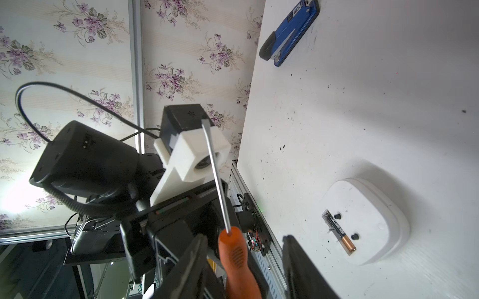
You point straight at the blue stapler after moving 105 mm to the right and 139 mm up.
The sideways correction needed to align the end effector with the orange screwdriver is 3 mm to the left.
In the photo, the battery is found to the right of the gripper.
